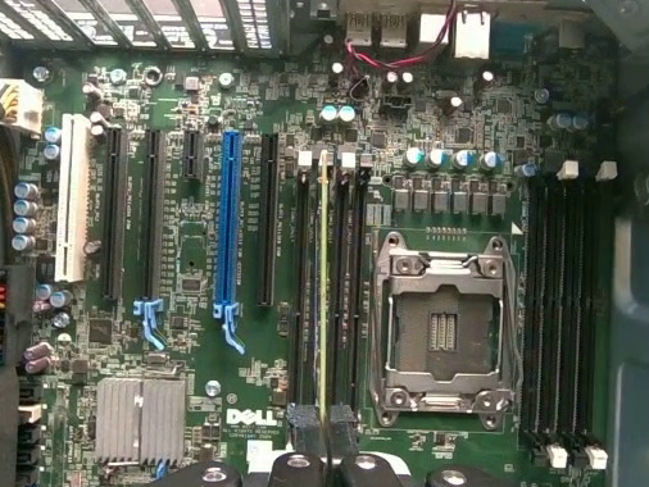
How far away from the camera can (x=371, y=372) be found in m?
0.272

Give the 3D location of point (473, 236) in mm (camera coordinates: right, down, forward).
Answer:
(80, -4, 277)

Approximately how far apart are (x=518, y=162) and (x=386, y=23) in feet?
0.336

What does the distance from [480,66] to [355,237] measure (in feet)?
0.358

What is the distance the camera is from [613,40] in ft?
0.917

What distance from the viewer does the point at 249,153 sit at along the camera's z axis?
27.0 cm

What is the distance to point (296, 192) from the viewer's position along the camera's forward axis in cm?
27.0

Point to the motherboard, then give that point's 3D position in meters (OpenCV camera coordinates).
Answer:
(182, 305), at (-0.076, 0.033, 0.268)

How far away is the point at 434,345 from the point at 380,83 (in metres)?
0.143

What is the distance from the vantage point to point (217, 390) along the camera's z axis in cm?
26.8

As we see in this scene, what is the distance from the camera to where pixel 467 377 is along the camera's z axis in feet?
0.894

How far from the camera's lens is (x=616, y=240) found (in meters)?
0.282

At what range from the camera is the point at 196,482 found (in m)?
0.096

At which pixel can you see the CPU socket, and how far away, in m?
(443, 330), 0.274 m

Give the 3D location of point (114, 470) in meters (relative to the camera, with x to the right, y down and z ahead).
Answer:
(-0.112, 0.122, 0.265)

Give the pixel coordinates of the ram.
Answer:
(323,291)

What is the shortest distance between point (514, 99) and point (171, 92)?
187mm
